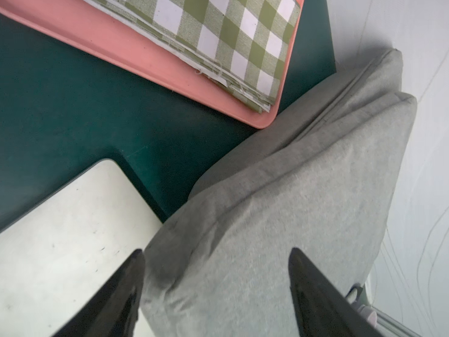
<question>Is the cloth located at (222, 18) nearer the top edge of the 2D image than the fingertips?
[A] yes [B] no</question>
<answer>[A]</answer>
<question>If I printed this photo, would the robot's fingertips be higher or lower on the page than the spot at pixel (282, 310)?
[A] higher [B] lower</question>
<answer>[A]</answer>
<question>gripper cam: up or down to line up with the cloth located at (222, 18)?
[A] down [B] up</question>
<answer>[B]</answer>
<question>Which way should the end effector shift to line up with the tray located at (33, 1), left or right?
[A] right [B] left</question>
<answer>[B]</answer>
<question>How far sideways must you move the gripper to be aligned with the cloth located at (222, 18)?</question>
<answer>Right 6 millimeters.</answer>
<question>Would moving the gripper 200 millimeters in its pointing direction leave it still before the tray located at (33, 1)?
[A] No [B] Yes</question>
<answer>[A]</answer>
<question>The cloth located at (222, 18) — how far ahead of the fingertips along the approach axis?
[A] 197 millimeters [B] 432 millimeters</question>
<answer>[A]</answer>
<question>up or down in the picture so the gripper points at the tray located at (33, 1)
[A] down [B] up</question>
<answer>[B]</answer>
